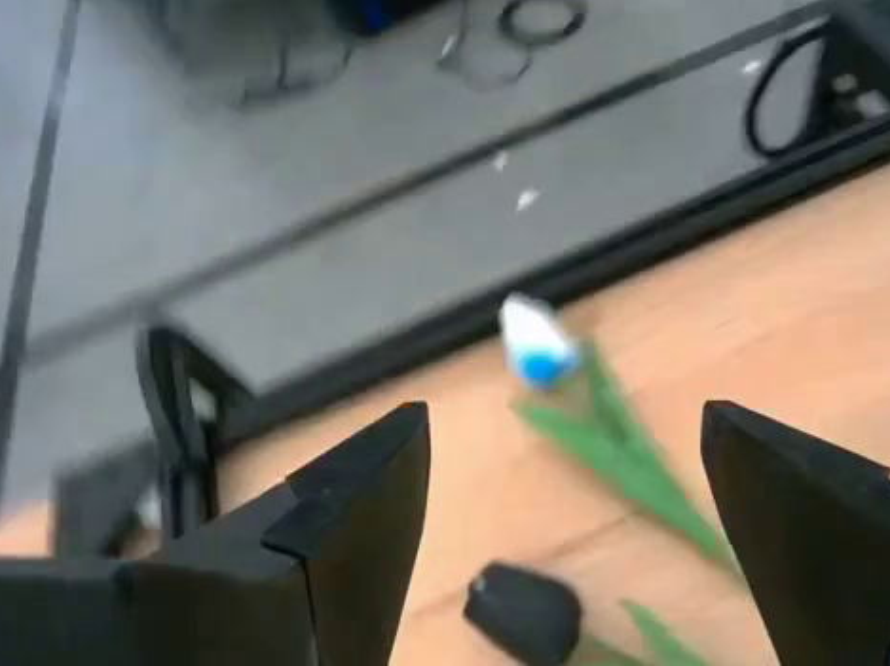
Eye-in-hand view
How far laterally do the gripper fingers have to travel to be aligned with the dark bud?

Left 0.5 centimeters.

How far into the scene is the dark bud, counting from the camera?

About 24.0 centimeters.

